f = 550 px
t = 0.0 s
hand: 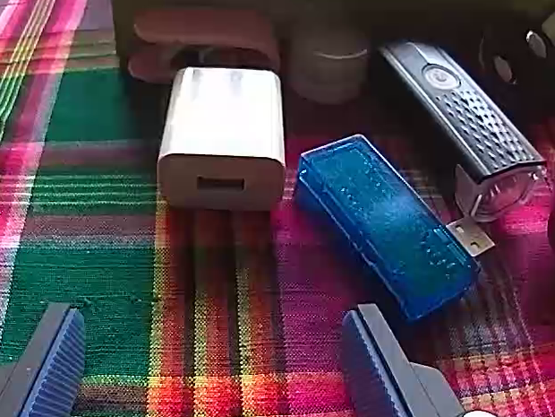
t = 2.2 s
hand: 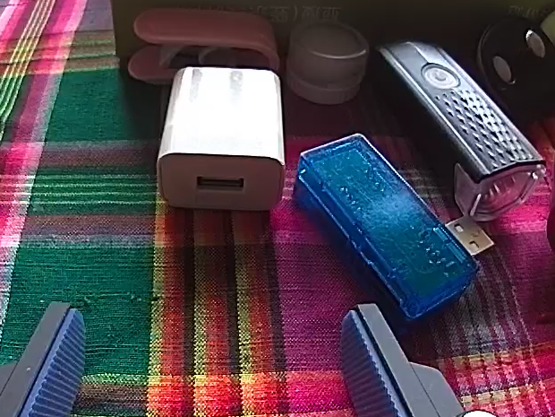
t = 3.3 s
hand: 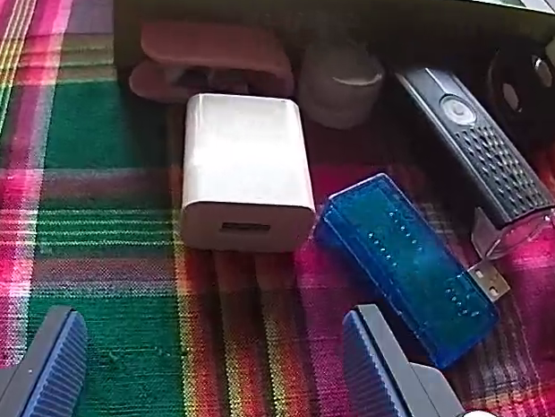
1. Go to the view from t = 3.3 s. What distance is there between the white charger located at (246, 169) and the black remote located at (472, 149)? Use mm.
About 69 mm
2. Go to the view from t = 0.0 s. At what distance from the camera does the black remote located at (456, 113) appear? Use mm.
About 149 mm
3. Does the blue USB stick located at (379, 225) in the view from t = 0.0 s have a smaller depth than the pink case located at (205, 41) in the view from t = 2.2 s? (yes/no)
Yes
